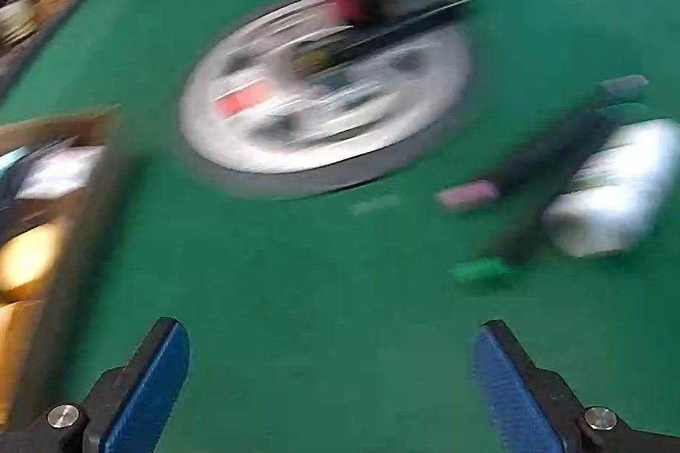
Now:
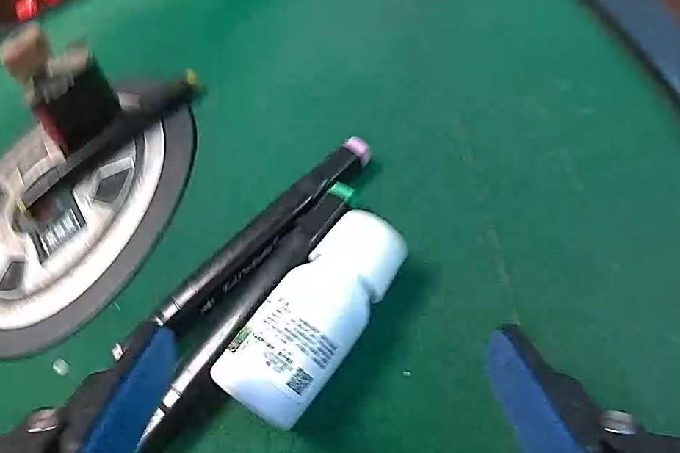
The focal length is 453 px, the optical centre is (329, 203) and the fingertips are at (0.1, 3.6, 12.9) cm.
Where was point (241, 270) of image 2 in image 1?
[565, 149]
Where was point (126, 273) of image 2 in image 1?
[448, 134]
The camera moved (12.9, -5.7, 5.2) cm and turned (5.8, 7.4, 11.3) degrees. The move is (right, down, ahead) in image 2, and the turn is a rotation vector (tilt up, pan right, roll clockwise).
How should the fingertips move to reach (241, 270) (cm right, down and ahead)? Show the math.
Same point in image 1: (565, 149)
Lens distortion: too large to triangulate
Depth by eye ≈ 18.9 cm
Right of the camera = (x - centre x) * depth / focal length = (241 - 329) * 18.9 / 453 = -3.7 cm
Down from the camera = (y - centre y) * depth / focal length = (270 - 203) * 18.9 / 453 = 2.8 cm
Offset = (right, down, depth) - fingertips = (-3.7, 2.8, 18.9) - (0.1, 3.6, 12.9) = (-3.8, -0.8, 6.0) cm
Between the fingers? no
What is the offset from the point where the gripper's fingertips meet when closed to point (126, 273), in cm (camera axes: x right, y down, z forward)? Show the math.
Same point in image 1: (448, 134)
Lens distortion: too large to triangulate
Depth by eye ≈ 21.4 cm
Right of the camera ≈ -10.4 cm
Down from the camera ≈ 3.6 cm
Offset = (right, down, depth) - fingertips = (-10.4, 3.6, 21.4) - (0.1, 3.6, 12.9) = (-10.5, 0.0, 8.5) cm
Between the fingers? no
